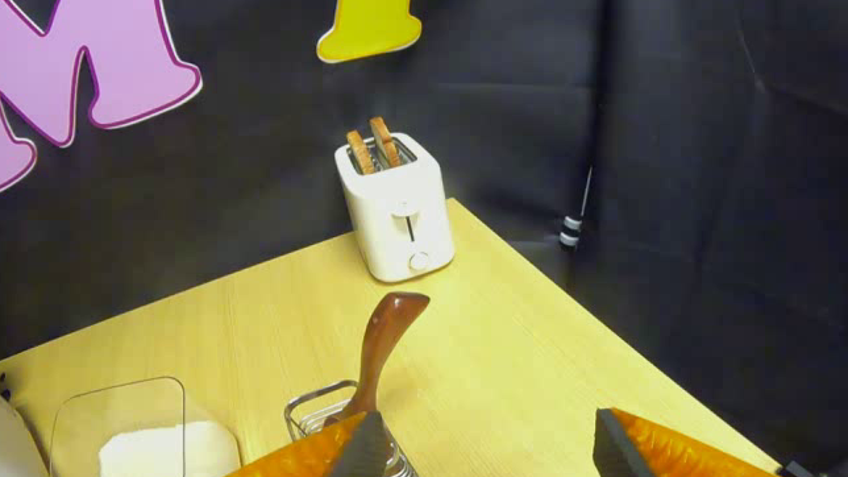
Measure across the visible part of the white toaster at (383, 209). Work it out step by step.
Real size ≈ 12.4 cm
Endpoints: (351, 218), (443, 193)
Size in the image = √((443 − 351)² + (218 − 193)²) = 95 px
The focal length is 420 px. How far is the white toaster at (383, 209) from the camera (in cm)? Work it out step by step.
Depth = focal length × real size ÷ size in the image = 420 × 12.4 ÷ 95 = 54.8 cm
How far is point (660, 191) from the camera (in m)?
0.64
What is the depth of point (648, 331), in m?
0.77
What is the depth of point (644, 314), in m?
0.76
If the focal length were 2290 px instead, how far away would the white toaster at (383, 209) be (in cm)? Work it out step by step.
Depth = focal length × real size ÷ size in the image = 2290 × 12.4 ÷ 95 = 298.9 cm
